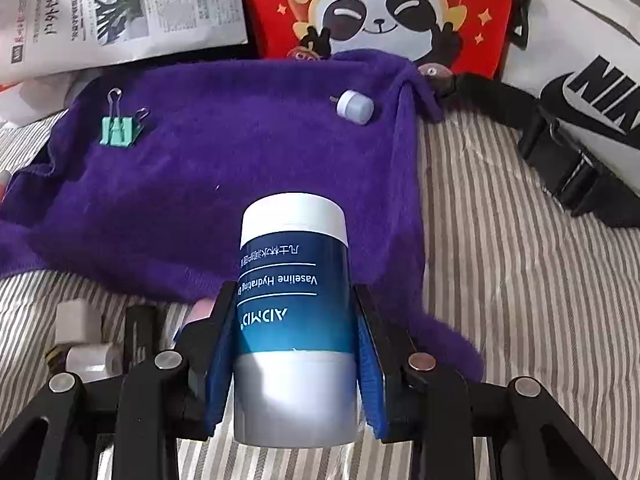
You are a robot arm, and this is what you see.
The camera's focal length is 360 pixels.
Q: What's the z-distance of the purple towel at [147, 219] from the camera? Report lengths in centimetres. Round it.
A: 25 centimetres.
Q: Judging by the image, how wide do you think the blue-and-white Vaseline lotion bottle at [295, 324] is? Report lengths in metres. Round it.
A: 0.03 metres.
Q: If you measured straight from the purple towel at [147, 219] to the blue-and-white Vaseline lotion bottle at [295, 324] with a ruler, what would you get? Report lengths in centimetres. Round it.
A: 20 centimetres.
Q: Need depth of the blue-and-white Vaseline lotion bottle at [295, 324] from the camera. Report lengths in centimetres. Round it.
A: 9 centimetres.
